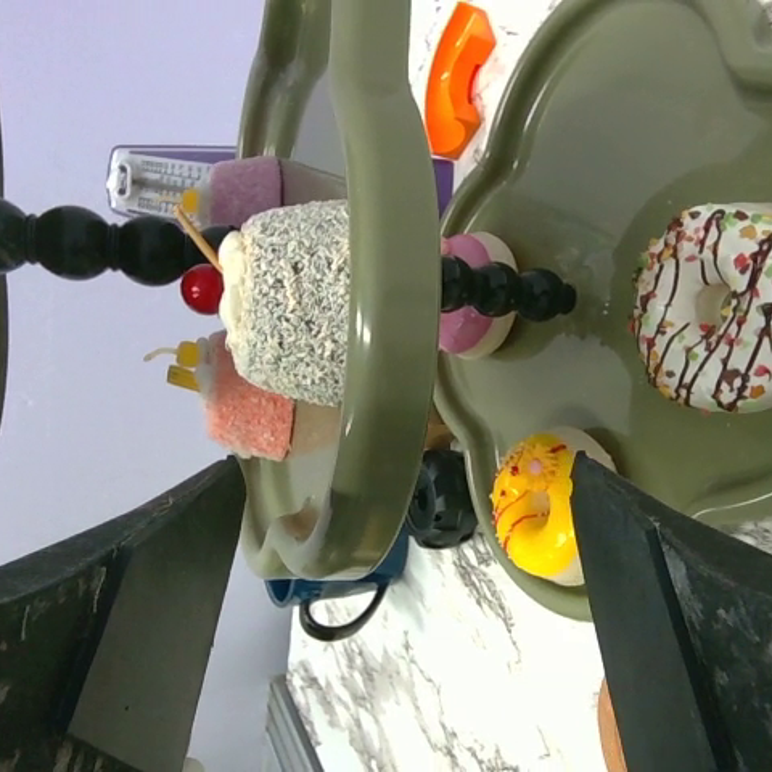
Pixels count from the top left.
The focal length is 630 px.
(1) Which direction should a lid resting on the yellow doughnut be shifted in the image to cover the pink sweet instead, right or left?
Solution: left
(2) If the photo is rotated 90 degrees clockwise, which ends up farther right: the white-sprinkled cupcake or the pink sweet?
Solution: the white-sprinkled cupcake
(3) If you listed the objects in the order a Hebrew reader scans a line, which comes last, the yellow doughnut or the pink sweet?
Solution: the pink sweet
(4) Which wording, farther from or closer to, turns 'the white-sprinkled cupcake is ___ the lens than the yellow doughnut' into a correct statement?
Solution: closer to
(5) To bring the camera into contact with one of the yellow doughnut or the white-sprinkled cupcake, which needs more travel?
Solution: the yellow doughnut
